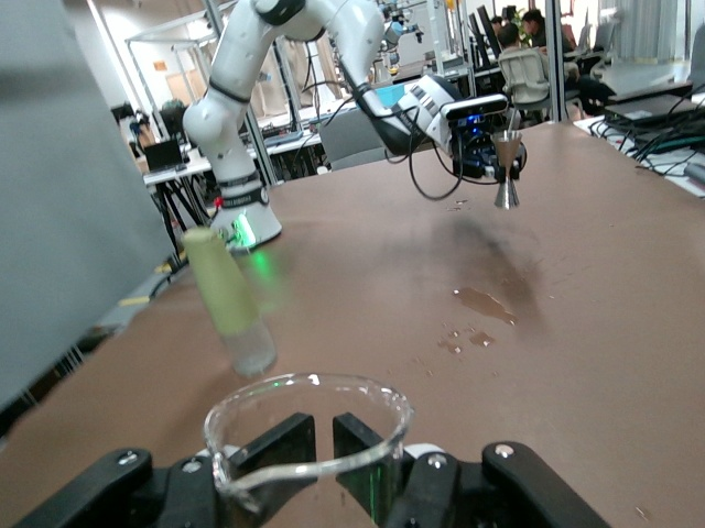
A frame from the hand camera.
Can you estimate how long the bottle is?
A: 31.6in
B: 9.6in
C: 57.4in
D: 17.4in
B
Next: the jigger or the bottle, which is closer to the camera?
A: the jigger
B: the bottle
B
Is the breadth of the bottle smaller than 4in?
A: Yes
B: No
A
